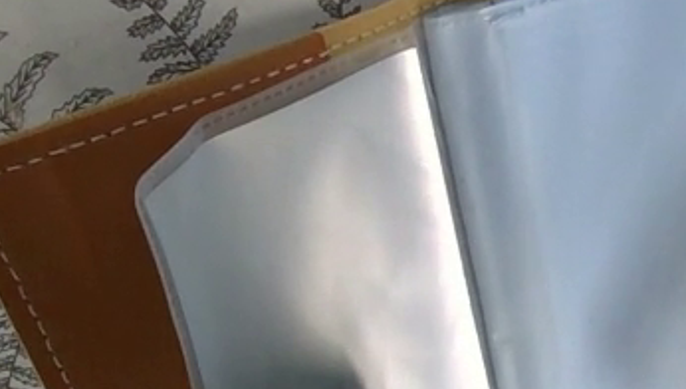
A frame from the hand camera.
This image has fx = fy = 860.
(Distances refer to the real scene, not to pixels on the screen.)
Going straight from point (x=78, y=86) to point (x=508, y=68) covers 7.1 centimeters.
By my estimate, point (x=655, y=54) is 15.0 centimeters from the camera.
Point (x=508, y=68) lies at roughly 14.5 centimeters from the camera.
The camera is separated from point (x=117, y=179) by 13.4 centimeters.
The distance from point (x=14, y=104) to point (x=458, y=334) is 8.8 centimeters.
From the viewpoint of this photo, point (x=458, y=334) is 16.1 centimeters away.
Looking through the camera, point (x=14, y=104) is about 14.2 centimeters away.
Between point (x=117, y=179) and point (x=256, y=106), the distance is 2.4 centimeters.
